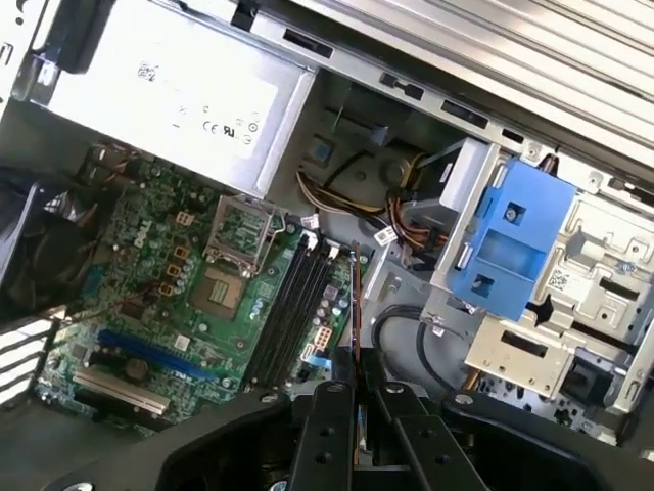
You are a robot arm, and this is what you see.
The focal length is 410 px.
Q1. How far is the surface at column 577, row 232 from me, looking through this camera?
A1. About 9 inches.

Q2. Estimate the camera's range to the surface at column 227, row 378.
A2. The depth is 15 inches.

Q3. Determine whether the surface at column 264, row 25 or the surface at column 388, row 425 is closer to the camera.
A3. Looks like the surface at column 388, row 425.

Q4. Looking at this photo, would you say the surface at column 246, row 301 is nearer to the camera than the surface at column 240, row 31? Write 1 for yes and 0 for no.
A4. 0

